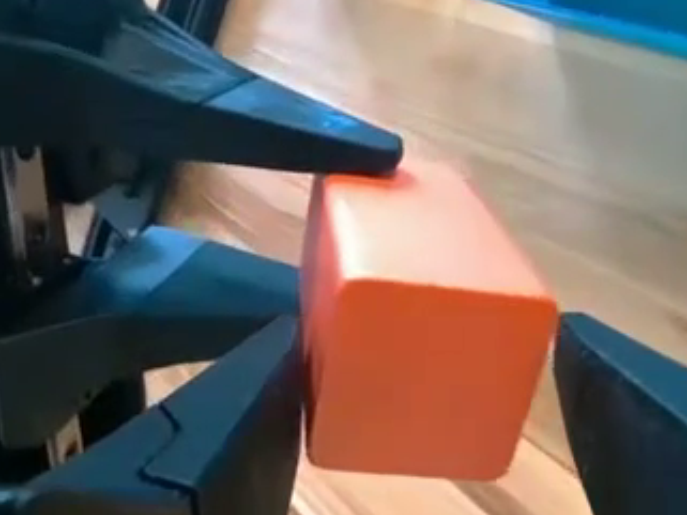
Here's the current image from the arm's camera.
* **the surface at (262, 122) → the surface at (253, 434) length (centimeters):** 7.3
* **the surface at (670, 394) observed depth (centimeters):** 7.7
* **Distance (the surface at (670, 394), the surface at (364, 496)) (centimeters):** 34.4
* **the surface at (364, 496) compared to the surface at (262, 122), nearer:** surface at (262, 122)
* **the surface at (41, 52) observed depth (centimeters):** 13.1
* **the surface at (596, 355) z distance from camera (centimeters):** 8.9
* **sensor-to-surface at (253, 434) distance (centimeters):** 7.5
